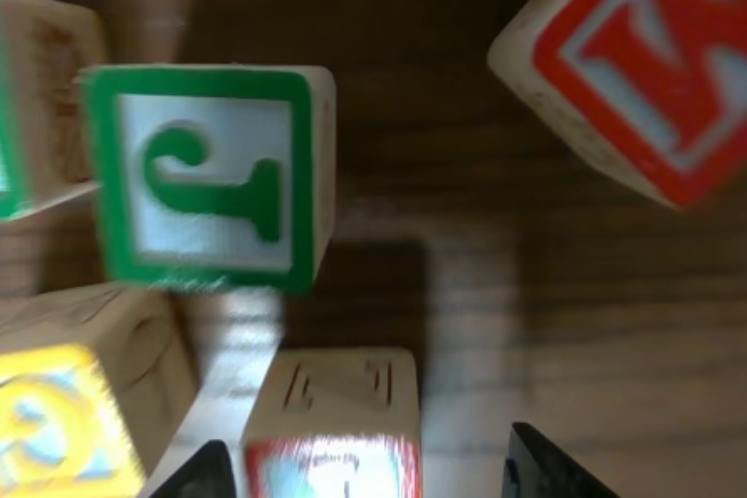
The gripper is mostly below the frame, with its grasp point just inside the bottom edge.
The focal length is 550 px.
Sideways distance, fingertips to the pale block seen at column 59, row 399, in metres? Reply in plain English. The lateral offset of the pale block seen at column 59, row 399 from the gripper fingertips is 0.047 m to the left.
